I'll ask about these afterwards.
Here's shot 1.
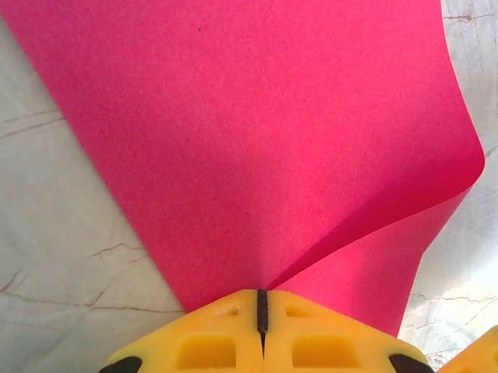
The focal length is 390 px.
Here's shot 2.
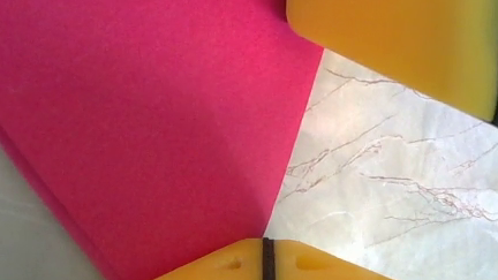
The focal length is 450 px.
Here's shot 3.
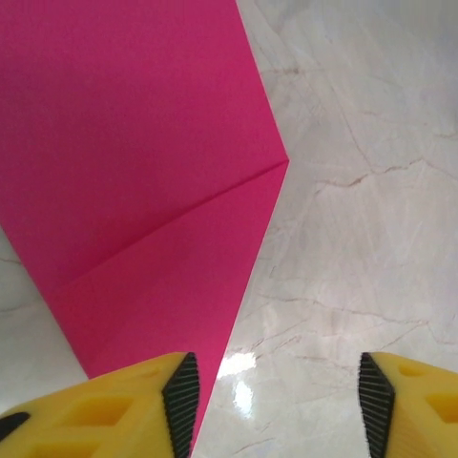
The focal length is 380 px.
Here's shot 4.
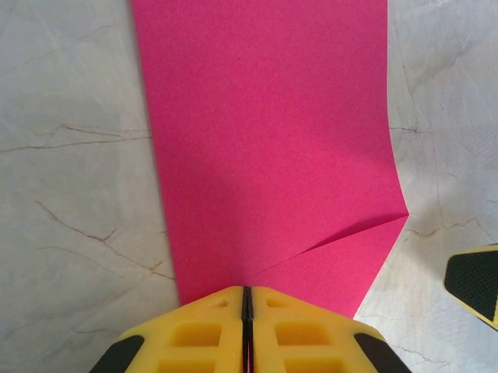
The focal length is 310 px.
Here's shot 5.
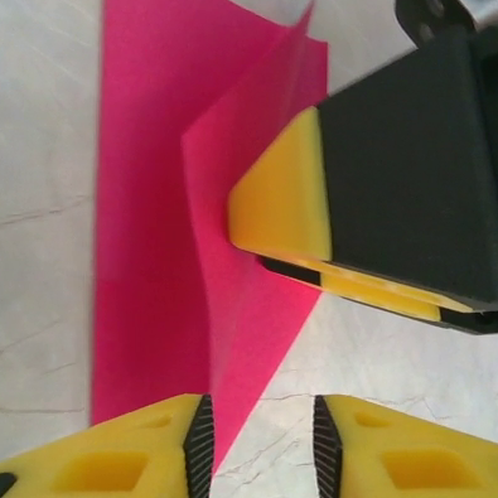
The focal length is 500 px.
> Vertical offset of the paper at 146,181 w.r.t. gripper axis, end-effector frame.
2.2cm up
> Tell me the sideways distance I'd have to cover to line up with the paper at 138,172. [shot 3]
4.5cm to the left
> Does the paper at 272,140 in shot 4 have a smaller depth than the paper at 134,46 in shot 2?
no
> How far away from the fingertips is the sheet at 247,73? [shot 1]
approx. 5.5cm
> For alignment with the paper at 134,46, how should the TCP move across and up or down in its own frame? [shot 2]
2.0cm to the left, 4.9cm up
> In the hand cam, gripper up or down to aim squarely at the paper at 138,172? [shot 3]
up
